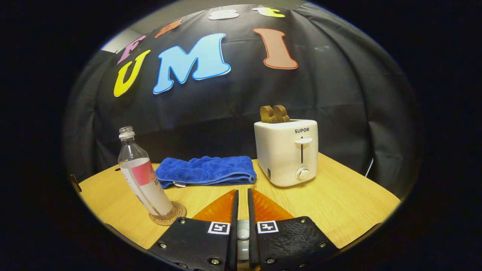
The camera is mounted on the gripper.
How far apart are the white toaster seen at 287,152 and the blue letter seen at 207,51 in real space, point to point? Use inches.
20.2 inches
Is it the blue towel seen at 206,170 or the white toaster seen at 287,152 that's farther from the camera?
the blue towel
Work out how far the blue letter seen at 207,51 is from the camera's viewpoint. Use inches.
14.0 inches
